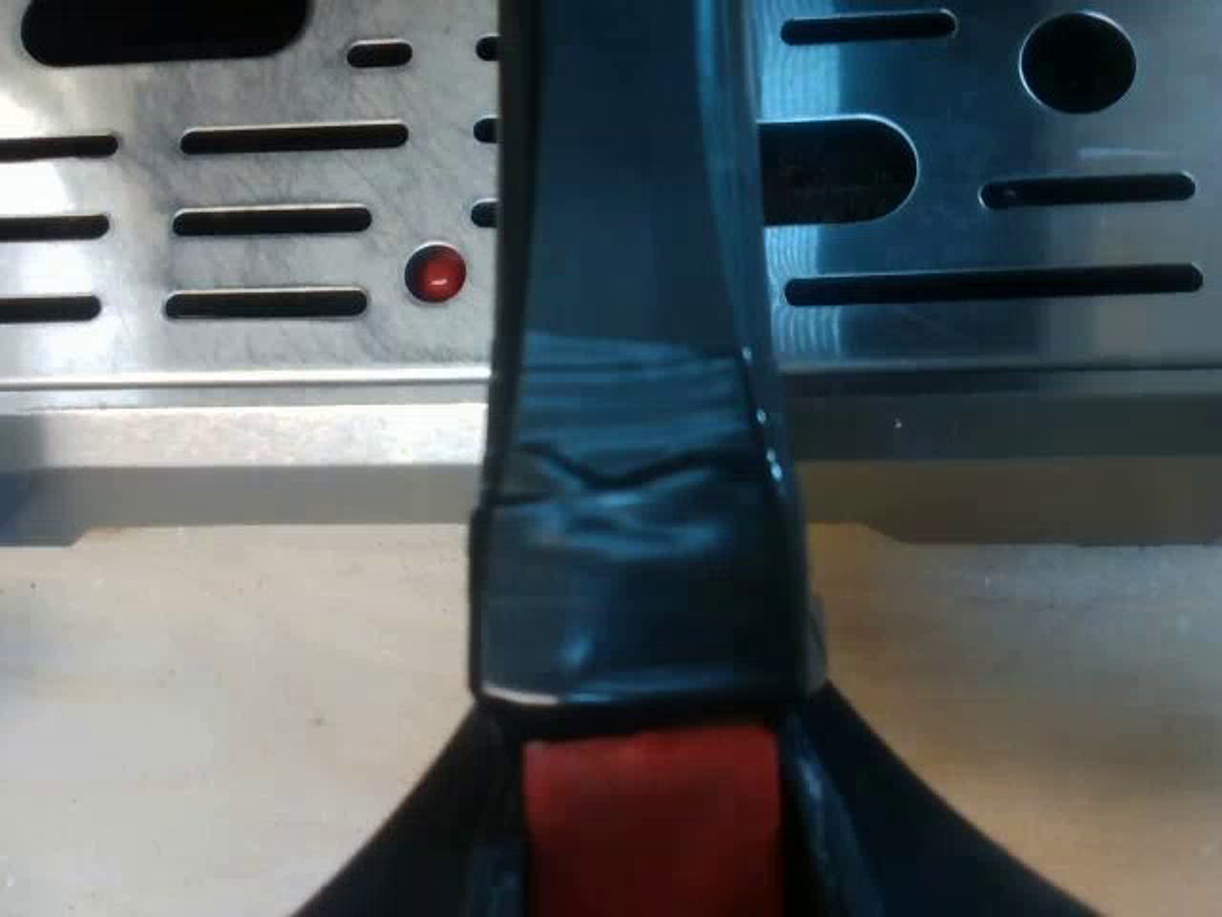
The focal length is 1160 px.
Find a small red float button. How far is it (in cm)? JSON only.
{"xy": [436, 272], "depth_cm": 20.6}
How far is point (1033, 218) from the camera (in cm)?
19.4
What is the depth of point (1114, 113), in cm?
19.6
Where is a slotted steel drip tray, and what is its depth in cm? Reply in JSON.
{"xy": [993, 191], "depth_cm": 19.6}
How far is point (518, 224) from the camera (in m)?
0.094
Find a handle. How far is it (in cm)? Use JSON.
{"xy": [631, 383], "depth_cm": 9.0}
